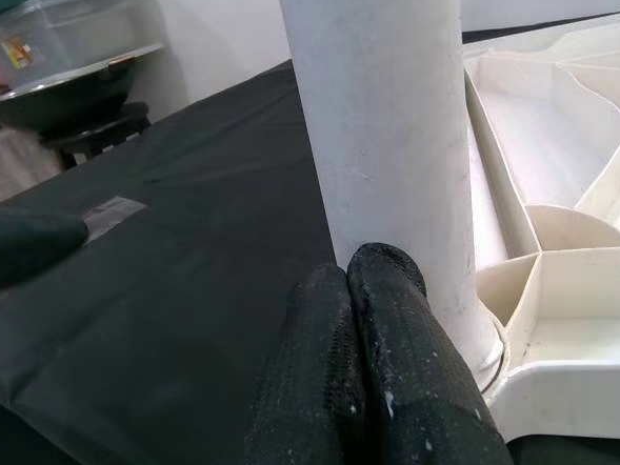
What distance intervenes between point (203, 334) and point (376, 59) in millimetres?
192

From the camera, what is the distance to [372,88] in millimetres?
81

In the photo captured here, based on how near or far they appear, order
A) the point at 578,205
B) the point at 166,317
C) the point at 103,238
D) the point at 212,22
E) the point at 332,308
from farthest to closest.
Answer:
the point at 212,22 > the point at 103,238 > the point at 166,317 > the point at 578,205 > the point at 332,308

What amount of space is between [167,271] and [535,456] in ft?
0.767

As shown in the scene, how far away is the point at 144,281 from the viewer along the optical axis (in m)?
0.286

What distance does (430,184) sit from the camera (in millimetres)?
91

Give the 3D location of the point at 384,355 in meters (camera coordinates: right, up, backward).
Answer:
(0.011, -0.018, -0.062)

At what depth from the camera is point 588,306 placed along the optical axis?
6.06 inches

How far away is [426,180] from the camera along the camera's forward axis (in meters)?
0.091

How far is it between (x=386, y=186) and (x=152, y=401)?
16.8cm

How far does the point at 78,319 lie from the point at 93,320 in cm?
1.2

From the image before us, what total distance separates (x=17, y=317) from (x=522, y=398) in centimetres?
29.6

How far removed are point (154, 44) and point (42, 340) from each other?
34.23 inches

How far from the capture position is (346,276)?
0.090 meters

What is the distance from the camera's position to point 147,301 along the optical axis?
268mm

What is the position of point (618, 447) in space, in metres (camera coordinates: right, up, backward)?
(0.094, -0.066, -0.131)

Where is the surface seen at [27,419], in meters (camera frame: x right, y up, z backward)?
(-0.137, -0.091, -0.208)

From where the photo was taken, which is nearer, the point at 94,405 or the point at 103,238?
the point at 94,405

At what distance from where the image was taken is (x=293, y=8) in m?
0.081

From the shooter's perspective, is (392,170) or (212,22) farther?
(212,22)

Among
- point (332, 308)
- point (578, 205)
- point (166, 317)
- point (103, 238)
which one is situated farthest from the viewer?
point (103, 238)

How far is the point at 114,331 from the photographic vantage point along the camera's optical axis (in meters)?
0.249

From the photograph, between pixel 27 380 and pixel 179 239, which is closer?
pixel 27 380
